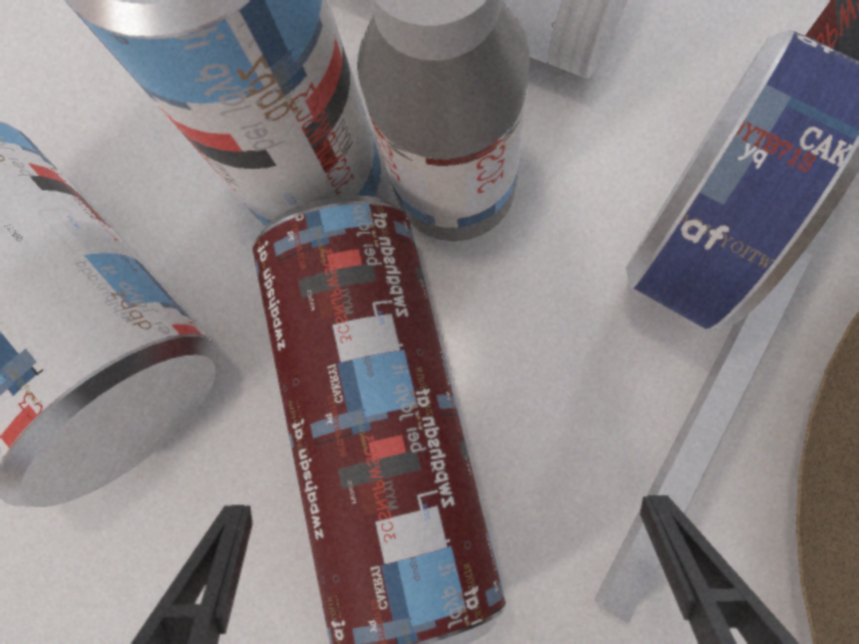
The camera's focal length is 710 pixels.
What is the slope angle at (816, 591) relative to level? 36°
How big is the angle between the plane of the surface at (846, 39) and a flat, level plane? 90°
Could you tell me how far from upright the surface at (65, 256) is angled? 45°
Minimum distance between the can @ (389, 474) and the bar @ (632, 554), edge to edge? 3 cm
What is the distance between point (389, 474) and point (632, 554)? 8 cm
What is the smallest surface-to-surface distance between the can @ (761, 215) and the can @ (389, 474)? 6 cm
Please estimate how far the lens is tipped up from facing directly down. 13°
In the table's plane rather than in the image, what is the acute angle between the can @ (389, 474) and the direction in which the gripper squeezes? 77°
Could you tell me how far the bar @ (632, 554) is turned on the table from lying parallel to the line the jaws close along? 59°
